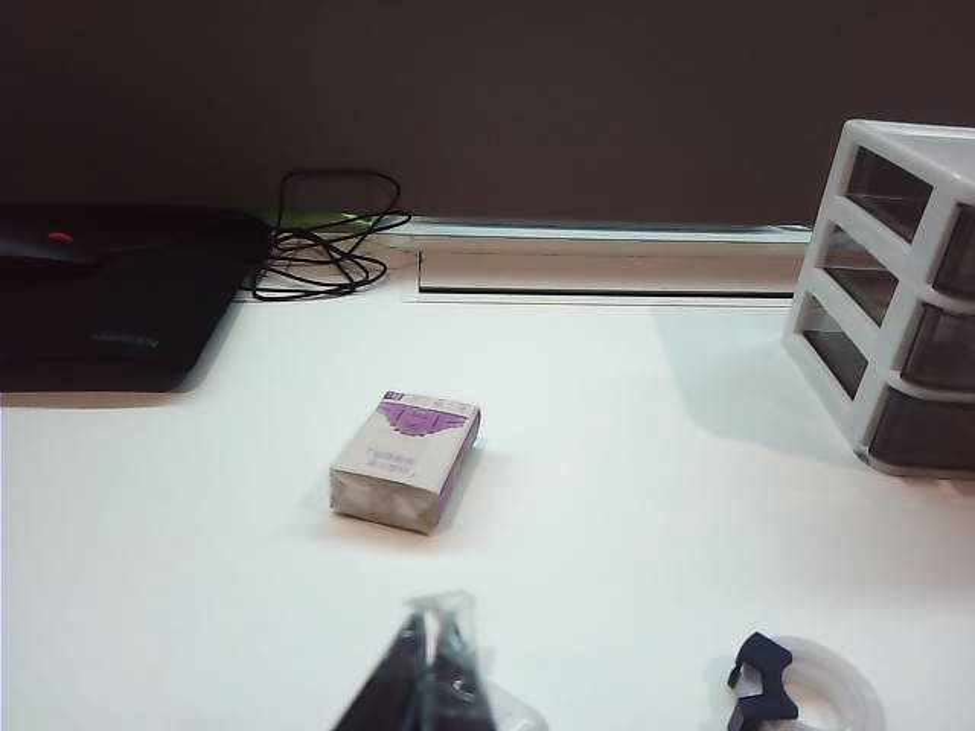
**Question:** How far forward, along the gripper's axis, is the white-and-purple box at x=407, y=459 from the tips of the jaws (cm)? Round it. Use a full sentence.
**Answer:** The approach depth from the fingertips to the white-and-purple box at x=407, y=459 is about 21 centimetres.

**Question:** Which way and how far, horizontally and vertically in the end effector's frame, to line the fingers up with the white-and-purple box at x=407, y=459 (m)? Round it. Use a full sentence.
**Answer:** To line the gripper up with the white-and-purple box at x=407, y=459 in its own frame, it should move 0.04 metres to the left and 0.12 metres down.

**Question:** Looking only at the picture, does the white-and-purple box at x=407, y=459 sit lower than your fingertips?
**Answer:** No.

